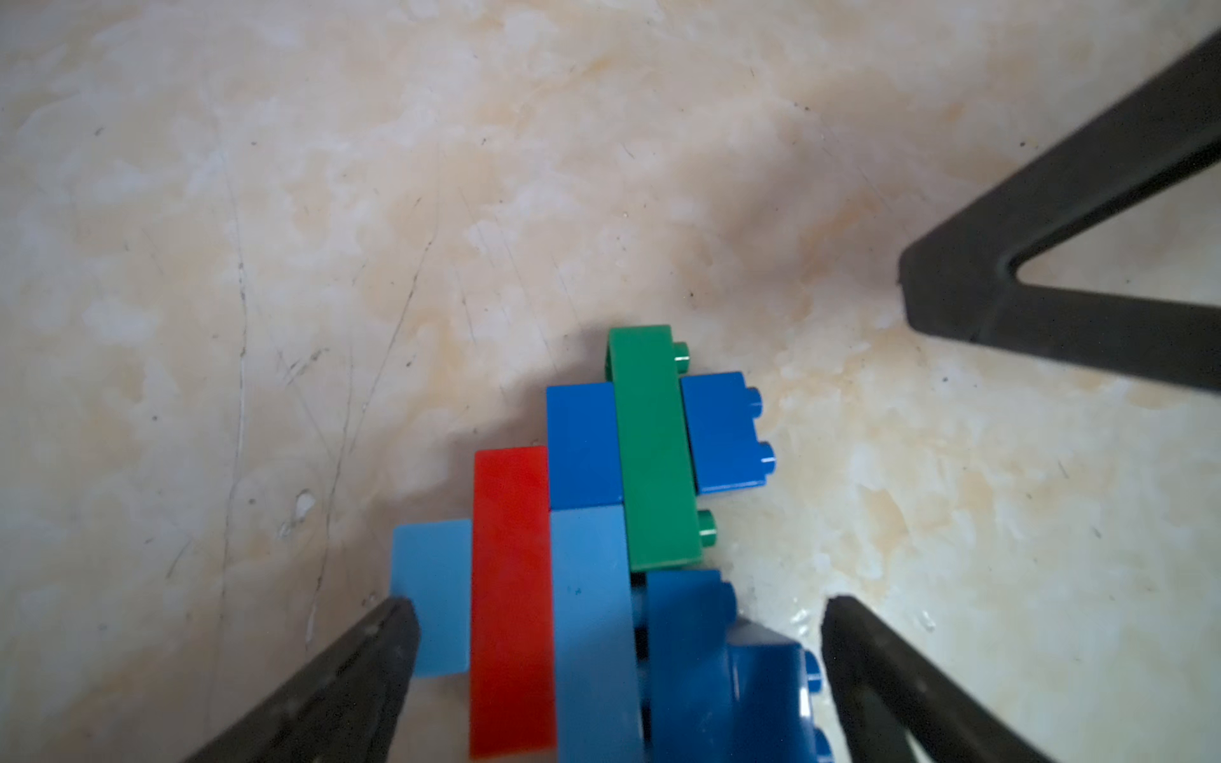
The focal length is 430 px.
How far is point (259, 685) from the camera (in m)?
0.12
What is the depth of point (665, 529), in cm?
11.0
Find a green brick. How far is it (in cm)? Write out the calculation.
Pixel: (671, 533)
Edges: (645, 327), (674, 566)
Size in the image = sqrt((674 - 645)**2 + (566 - 327)**2) = 241 px
Actual size ~ 6.3 cm
Depth = focal length * actual size / size in the image = 430 * 6.3 / 241 = 11.2 cm
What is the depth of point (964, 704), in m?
0.06
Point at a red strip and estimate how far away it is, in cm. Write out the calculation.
Pixel: (510, 533)
Edges: (471, 603), (552, 601)
Size in the image = sqrt((552 - 471)**2 + (603 - 601)**2) = 81 px
Actual size ~ 1.9 cm
Depth = focal length * actual size / size in the image = 430 * 1.9 / 81 = 10.1 cm
